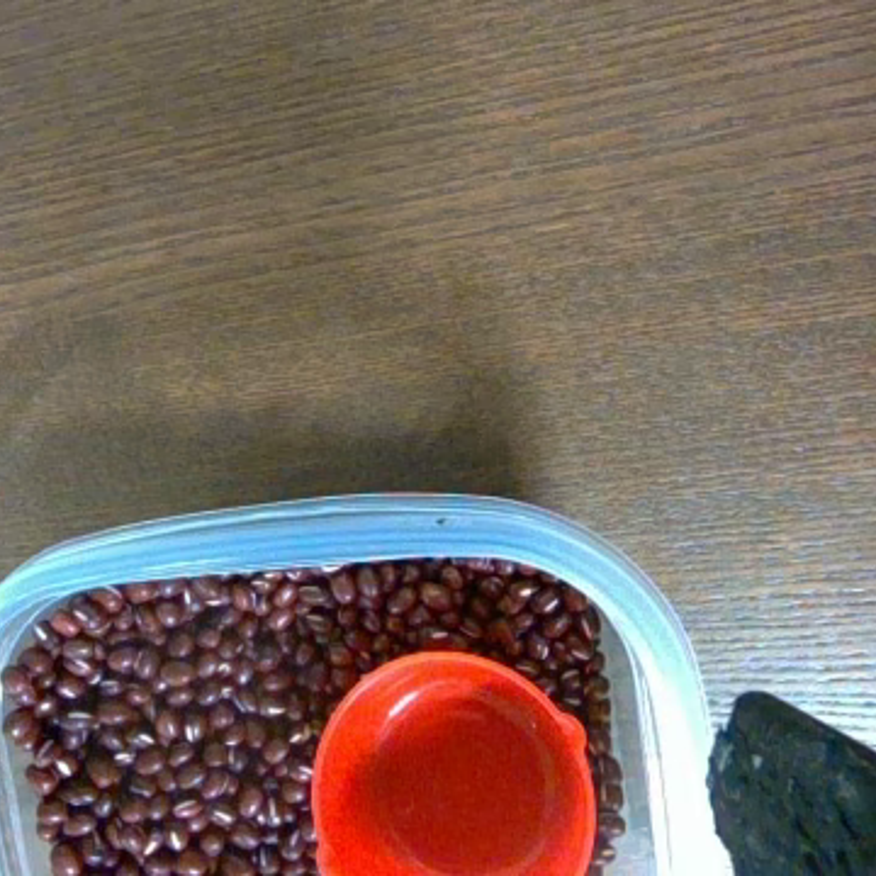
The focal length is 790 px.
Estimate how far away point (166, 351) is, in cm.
23.7
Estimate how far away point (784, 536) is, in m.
0.207
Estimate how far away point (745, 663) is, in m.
0.211
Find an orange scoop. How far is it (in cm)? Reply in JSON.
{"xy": [448, 770], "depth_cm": 17.3}
